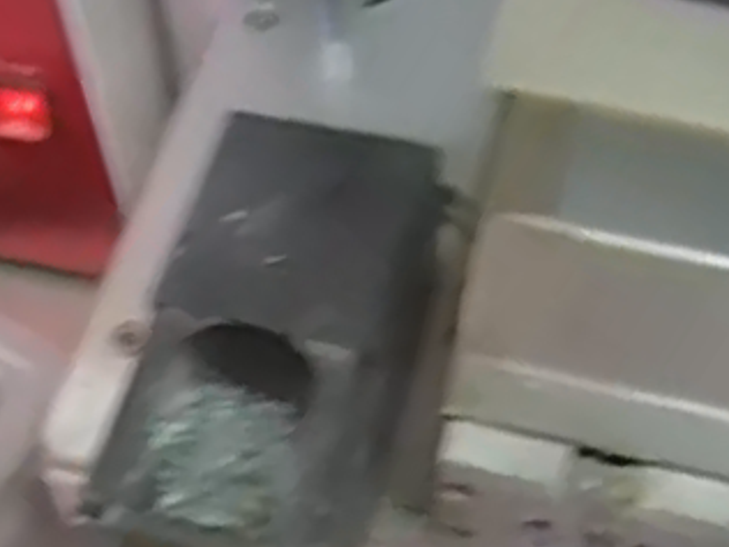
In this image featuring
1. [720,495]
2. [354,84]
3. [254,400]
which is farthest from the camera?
[354,84]

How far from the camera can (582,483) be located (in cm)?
28.1

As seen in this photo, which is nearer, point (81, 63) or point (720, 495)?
point (720, 495)

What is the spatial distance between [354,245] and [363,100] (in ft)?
0.355

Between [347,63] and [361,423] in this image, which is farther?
[347,63]

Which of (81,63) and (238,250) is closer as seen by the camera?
(238,250)

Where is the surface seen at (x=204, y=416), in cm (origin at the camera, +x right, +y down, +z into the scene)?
(-4.1, 3.7, 34.0)

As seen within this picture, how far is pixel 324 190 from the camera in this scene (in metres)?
0.318

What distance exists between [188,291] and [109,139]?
0.175 meters

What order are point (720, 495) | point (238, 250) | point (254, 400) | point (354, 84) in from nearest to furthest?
point (720, 495)
point (238, 250)
point (254, 400)
point (354, 84)

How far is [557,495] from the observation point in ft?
0.914

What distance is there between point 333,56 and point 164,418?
0.151 metres

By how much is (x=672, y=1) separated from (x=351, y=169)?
86mm

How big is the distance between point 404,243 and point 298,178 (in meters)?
0.031

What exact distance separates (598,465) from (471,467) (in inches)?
1.08

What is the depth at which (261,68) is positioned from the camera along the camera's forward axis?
1.391ft

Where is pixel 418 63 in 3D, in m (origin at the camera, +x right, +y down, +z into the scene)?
(0.017, -0.064, 0.404)

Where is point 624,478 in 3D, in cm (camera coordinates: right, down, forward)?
(5.5, 4.3, 28.2)

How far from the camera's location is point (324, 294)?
30.4 centimetres

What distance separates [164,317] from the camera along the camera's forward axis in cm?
30.0

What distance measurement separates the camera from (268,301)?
30.2 centimetres

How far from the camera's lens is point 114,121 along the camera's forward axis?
46.0 centimetres

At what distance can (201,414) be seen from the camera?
34.0 centimetres
